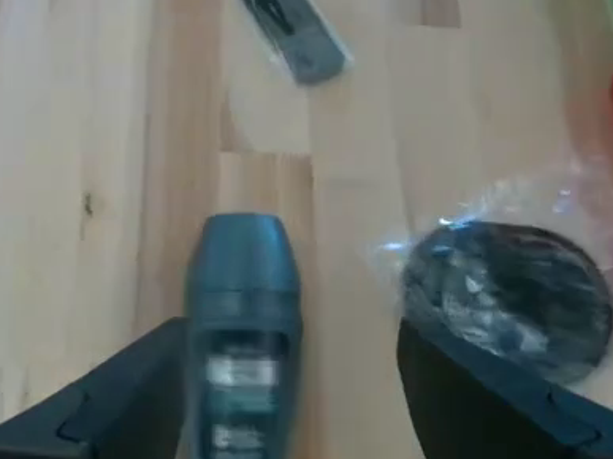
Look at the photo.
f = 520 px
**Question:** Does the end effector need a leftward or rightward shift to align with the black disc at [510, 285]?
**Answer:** right

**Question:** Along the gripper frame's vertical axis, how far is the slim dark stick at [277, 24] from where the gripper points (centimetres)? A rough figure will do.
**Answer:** 8 centimetres up

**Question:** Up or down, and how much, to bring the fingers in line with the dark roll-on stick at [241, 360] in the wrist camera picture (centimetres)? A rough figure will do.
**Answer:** 4 centimetres down

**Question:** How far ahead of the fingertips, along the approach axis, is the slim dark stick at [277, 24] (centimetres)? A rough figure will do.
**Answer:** 19 centimetres

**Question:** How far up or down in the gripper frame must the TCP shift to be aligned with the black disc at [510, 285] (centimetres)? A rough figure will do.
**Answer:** 4 centimetres down

